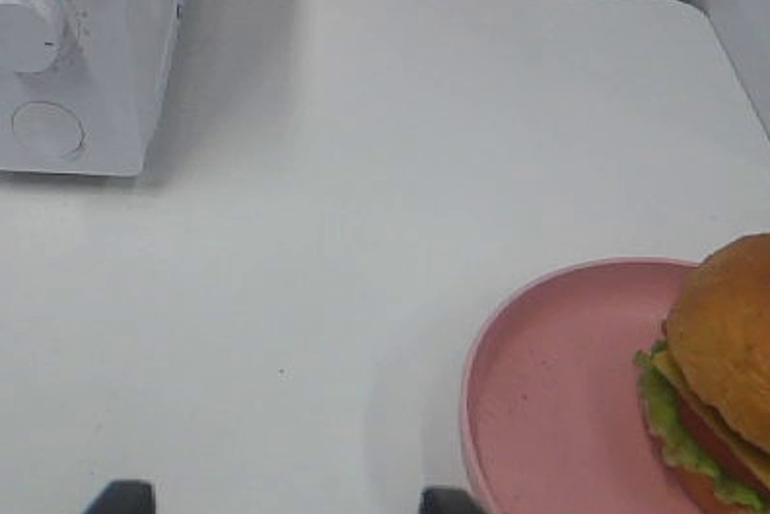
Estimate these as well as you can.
Tell me if the round button located at column 45, row 125 would slide into a 5cm opening without touching the sides. Return a boolean.
True
distance from camera to the round button located at column 45, row 125? Answer in cm.
46
